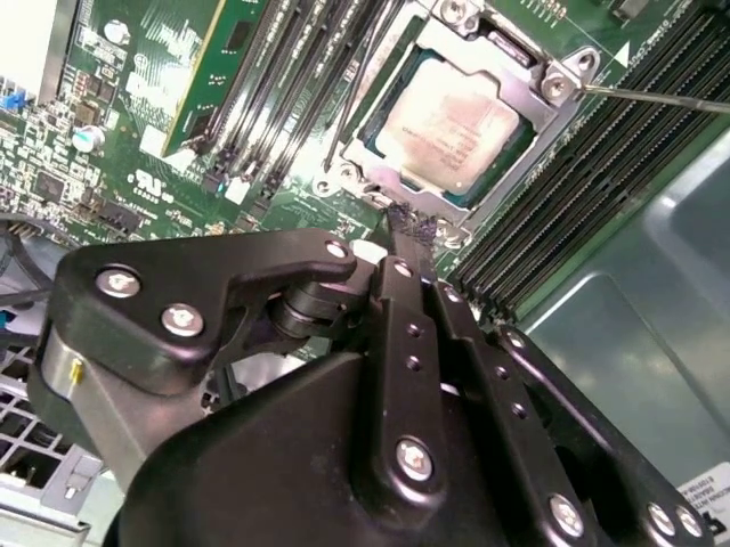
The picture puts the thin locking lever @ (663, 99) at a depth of 5.0 inches.
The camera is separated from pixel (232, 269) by 3.5 inches.
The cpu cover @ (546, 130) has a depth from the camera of 6.8 inches.
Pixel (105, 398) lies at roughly 2.6 inches from the camera.
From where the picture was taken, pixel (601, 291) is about 7.6 inches away.
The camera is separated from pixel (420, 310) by 4.2 inches.
